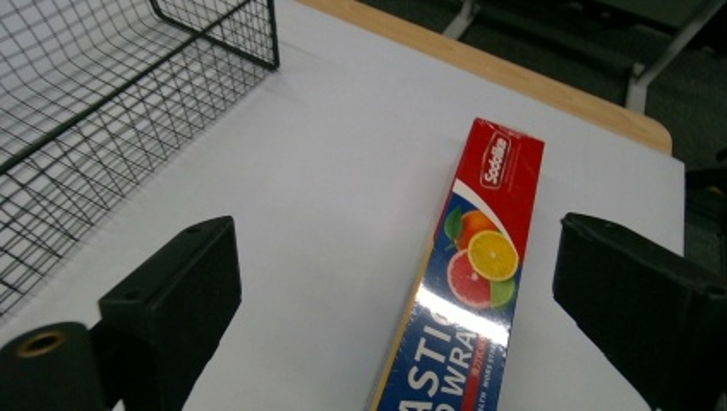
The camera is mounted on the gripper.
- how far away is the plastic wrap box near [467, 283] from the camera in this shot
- 19.7 centimeters
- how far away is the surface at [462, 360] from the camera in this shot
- 17.6 centimeters
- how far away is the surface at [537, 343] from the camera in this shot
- 24.8 centimeters
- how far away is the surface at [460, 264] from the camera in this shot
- 20.3 centimeters
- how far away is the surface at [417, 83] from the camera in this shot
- 37.1 centimeters
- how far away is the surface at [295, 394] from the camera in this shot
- 21.3 centimeters
